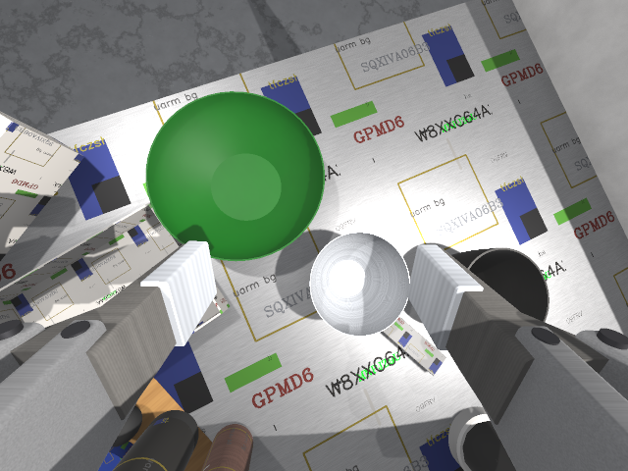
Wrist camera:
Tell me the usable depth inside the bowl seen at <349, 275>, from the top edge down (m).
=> 0.063 m
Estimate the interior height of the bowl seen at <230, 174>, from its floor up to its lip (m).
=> 0.054 m
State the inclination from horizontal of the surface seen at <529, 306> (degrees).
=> 87 degrees
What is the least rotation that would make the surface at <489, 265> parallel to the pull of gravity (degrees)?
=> 9 degrees
